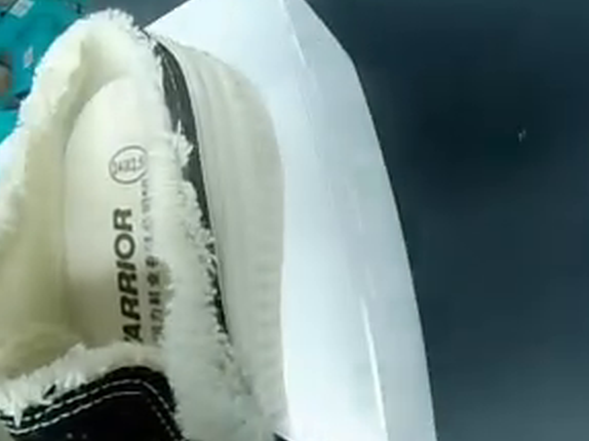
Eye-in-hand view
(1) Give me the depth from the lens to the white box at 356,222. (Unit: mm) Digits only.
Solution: 195
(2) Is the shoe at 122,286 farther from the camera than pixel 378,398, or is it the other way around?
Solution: pixel 378,398
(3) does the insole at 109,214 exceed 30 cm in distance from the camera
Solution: No
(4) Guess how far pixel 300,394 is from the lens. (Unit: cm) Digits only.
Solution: 18
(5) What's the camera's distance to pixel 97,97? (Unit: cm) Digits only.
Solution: 11
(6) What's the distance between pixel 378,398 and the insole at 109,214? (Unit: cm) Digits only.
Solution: 13
